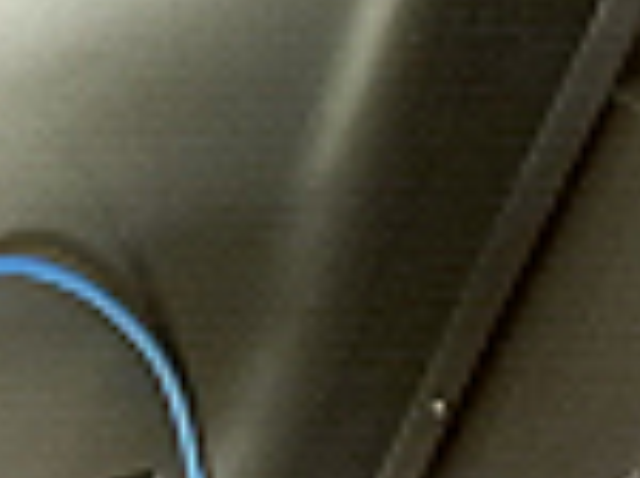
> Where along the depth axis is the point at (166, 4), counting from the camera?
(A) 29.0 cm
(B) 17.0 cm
B
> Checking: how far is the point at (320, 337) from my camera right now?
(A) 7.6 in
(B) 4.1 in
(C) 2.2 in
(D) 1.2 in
A
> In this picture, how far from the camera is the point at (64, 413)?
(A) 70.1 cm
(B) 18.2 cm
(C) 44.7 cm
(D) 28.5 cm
B
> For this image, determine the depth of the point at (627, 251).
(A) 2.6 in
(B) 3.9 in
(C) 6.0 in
C
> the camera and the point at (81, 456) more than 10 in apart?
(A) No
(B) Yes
A
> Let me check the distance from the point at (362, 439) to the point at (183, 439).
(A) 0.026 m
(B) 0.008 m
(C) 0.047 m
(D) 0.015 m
C
